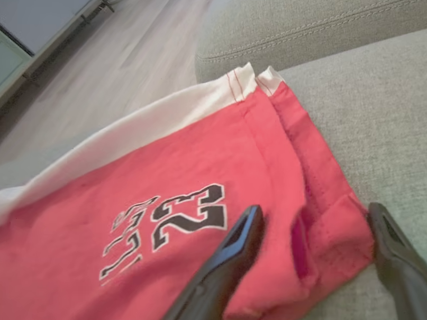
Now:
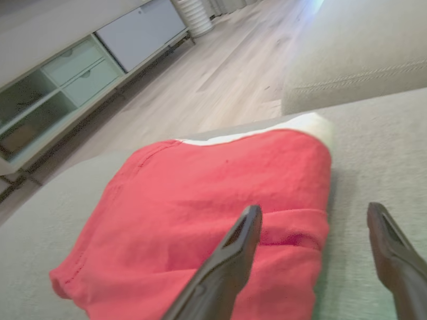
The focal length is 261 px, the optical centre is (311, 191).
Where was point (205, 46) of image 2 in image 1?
[126, 13]
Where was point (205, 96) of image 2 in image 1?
[130, 73]
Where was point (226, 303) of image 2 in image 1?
on the gripper
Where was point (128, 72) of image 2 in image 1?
[35, 53]
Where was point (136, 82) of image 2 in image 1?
[50, 64]
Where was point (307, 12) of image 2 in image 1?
out of view
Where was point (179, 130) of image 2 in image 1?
[104, 117]
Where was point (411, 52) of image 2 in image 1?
out of view
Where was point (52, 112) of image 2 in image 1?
out of view
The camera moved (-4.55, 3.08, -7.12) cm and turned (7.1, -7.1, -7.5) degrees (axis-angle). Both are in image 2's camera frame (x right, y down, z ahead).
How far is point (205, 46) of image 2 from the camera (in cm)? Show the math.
Match in image 1: (126, 13)
Lens distortion: too large to triangulate
Depth ≈ 238.9 cm
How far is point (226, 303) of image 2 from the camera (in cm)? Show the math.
Match in image 1: it moves with the camera, so can't triangulate
Depth ≈ 7.2 cm
